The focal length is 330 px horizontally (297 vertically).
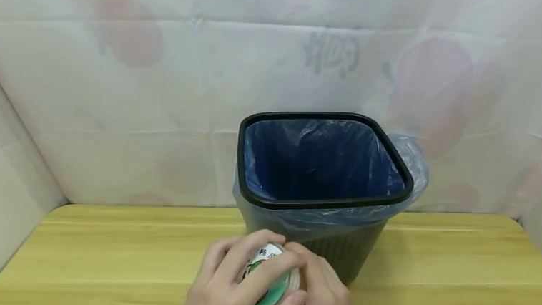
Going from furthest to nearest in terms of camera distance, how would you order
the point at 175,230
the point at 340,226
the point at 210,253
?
the point at 175,230 → the point at 340,226 → the point at 210,253

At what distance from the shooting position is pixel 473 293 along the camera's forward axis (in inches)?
22.62

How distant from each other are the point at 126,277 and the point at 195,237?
0.426 ft

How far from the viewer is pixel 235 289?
279 mm

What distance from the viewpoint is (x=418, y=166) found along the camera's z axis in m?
0.458

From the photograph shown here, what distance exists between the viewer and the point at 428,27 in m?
0.471

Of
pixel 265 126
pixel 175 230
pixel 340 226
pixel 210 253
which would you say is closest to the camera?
pixel 210 253

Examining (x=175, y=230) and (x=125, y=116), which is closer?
(x=125, y=116)

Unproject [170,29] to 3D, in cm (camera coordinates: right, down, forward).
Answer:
(-14.1, -19.4, 49.0)

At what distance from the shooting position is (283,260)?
29.4 centimetres

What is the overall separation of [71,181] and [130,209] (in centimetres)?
12.6

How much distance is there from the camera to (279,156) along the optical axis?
0.584 meters

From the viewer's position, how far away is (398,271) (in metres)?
0.607

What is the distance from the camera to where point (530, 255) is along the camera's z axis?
63.5 cm

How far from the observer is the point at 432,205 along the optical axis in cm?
71.7

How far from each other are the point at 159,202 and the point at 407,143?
0.534 metres

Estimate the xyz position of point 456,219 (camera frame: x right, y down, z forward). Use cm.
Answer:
(41.8, 16.8, 71.3)

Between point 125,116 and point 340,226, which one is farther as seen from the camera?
point 125,116

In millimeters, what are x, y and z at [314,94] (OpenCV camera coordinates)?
(72, -106, 544)

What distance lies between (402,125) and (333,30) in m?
0.231

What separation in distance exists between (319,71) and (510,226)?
0.586m

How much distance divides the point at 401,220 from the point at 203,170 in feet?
1.441
